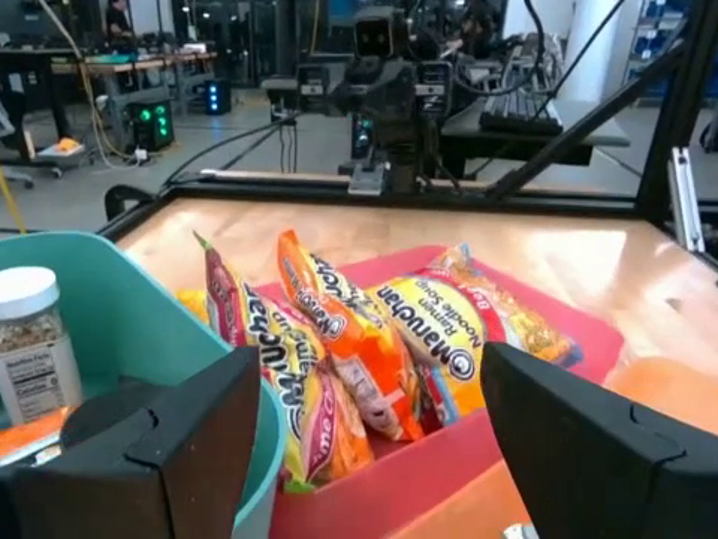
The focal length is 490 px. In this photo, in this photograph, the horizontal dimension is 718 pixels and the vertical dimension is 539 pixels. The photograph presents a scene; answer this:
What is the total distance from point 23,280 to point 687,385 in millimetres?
390

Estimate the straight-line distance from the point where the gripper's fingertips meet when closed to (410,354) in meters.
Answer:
0.232

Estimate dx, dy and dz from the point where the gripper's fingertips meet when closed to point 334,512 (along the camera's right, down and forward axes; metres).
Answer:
(-0.013, 0.088, 0.105)

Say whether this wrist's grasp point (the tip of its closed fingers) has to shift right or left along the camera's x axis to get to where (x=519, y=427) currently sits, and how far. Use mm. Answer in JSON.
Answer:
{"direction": "right", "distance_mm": 28}

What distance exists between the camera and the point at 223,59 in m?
5.528

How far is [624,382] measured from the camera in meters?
0.292

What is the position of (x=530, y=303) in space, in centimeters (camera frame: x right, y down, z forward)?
(12.6, 2.5, 37.0)

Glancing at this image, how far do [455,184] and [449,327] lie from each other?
0.492 meters

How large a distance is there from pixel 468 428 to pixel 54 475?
23.3 centimetres

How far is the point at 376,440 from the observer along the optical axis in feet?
1.026

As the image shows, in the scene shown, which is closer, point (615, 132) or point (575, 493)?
point (575, 493)

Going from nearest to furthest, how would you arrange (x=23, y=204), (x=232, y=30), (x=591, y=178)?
(x=591, y=178)
(x=23, y=204)
(x=232, y=30)

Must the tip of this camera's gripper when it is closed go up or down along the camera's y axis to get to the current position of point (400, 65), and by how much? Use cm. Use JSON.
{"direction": "up", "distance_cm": 24.5}

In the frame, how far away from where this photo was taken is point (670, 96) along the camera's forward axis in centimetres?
66.6

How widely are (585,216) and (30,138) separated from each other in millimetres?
4595

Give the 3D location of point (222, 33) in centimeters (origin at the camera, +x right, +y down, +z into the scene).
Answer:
(-155.9, -267.1, 538.7)

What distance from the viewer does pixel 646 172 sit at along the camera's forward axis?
71.2 cm

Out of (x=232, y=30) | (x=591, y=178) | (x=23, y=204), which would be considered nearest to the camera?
(x=591, y=178)

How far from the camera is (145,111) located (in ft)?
15.025

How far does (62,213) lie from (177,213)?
2.999 meters

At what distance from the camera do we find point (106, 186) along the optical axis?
3657 millimetres

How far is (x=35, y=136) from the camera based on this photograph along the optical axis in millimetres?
4173

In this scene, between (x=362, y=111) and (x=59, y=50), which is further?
(x=59, y=50)

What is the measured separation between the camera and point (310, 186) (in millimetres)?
791

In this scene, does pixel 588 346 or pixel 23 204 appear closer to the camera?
pixel 588 346

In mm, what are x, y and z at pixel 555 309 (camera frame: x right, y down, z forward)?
(140, 29, 359)

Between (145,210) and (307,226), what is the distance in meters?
0.235
